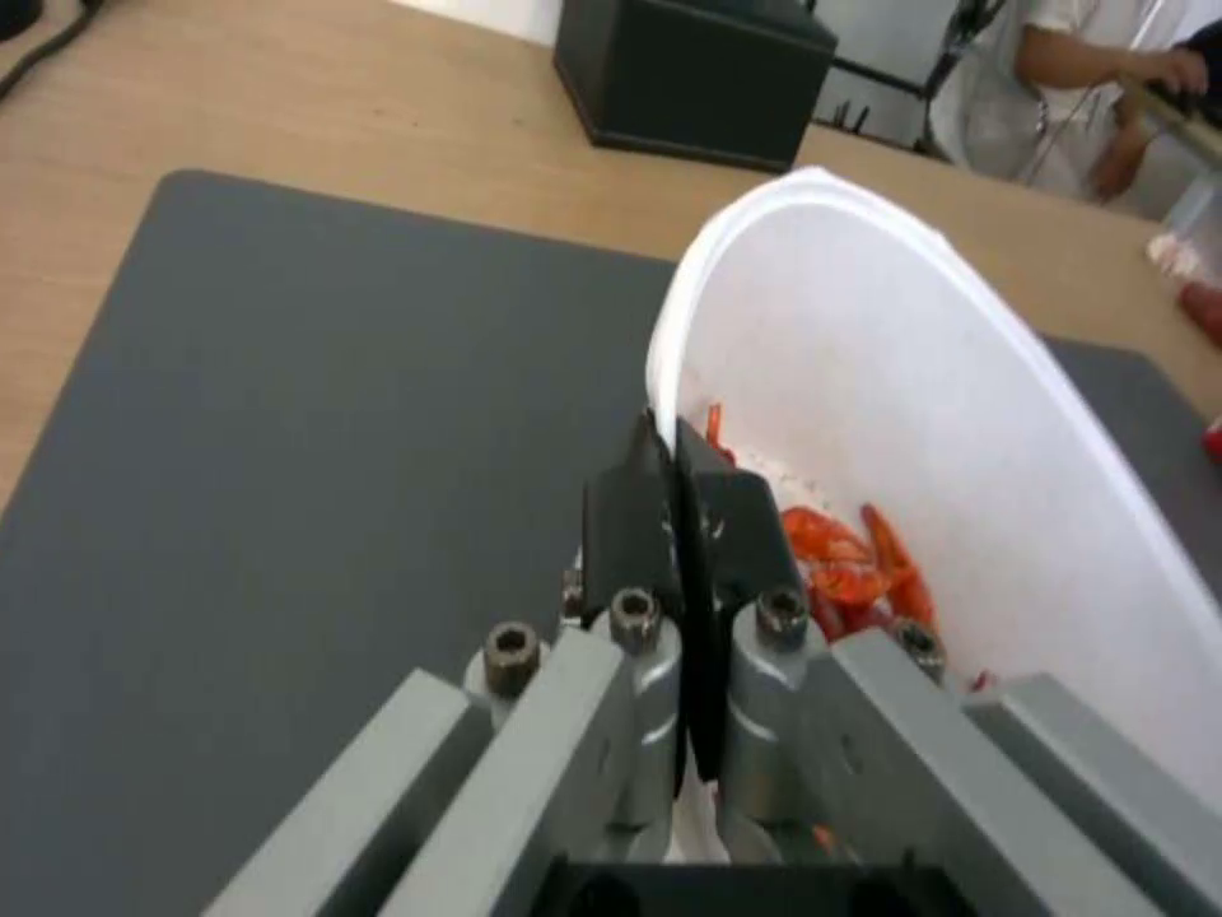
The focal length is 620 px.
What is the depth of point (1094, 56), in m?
1.602
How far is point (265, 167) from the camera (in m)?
0.371
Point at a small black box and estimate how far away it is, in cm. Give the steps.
Pixel: (714, 80)
Edges: (556, 51), (817, 90)
Apparent span = √((817 - 556)² + (90 - 51)²) = 264 px
Actual span ≈ 22.9 cm
Distance = focal length × actual span / apparent span = 620 × 22.9 / 264 = 53.8 cm
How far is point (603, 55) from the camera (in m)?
0.469
